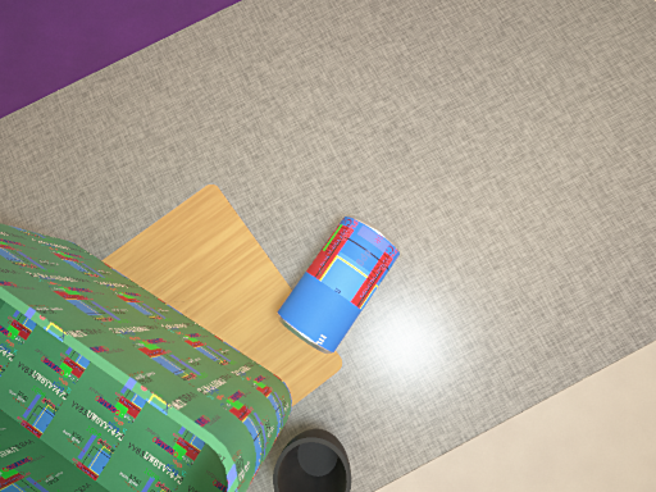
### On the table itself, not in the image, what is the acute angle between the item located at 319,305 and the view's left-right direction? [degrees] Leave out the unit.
55

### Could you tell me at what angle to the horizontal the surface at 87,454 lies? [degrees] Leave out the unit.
0

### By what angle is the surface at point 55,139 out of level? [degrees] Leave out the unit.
0

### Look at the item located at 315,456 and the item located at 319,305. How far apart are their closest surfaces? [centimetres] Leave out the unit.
6.8

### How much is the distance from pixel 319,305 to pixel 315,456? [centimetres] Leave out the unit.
16.0

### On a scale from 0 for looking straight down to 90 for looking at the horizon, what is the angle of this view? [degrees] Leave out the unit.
10

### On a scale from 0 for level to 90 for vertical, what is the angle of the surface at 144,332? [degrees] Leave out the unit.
90

